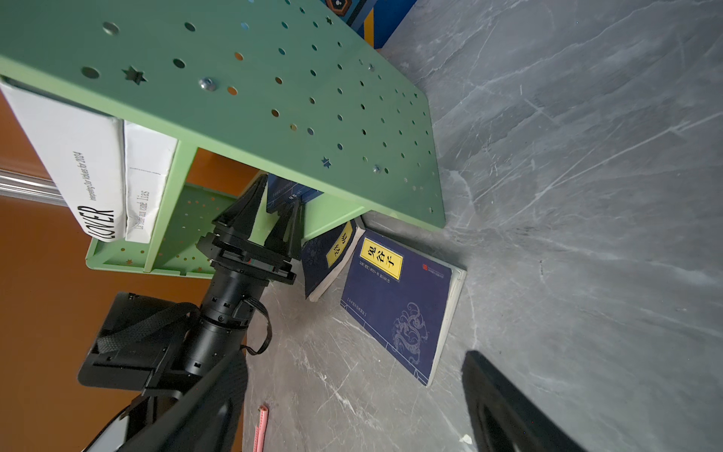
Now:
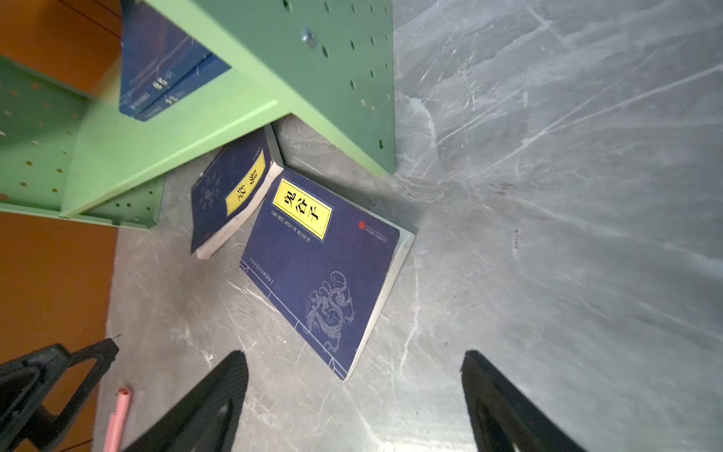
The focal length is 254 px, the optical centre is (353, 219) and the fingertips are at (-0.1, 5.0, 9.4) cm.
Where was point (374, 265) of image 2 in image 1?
[437, 296]
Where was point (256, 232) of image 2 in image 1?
[350, 279]
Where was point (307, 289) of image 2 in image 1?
[391, 317]
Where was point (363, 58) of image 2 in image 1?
[410, 158]
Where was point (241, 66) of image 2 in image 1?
[336, 194]
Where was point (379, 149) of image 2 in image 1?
[431, 213]
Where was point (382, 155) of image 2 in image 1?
[433, 217]
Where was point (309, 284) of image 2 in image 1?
[392, 313]
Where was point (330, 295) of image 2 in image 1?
[409, 321]
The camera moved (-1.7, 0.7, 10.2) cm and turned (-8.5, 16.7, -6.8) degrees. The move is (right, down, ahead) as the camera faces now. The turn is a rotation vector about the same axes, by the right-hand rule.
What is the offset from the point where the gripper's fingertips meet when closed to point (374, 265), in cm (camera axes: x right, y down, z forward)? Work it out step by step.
Match in image 1: (437, 296)
Lens distortion: small
Without the rotation = (437, 296) rotated by (8.5, -16.7, 6.8) degrees = (352, 258)
Shift in x = 352 − 374 = -22 px
Pixels from centre = 352 − 353 = -1 px
Depth = (focal length × move right − pixels from centre × move ahead) / shift = (254 × (-1.7) − (-1) × 10.2) / (-22) = (-431.8 − (-10.2)) / (-22) = -421.6 / (-22) = 19.2 cm
Right of the camera ≈ 1.6 cm
Down from the camera ≈ 3.3 cm
From the fingertips = (right, down, depth) − fingertips = (1.6, 3.3, 19.2) − (-0.1, 5.0, 9.4) = (1.7, -1.7, 9.8) cm
Between the fingers? no
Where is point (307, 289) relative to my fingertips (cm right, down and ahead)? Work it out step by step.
Match in image 1: (391, 317)
Lens distortion: small, but non-square pixels can throw off triangulation
Depth by eye ≈ 25.0 cm
Right of the camera ≈ -4.5 cm
Down from the camera ≈ 6.4 cm
From the fingertips = (right, down, depth) − fingertips = (-4.5, 6.4, 25.0) − (-0.1, 5.0, 9.4) = (-4.4, 1.4, 15.6) cm
Between the fingers? no
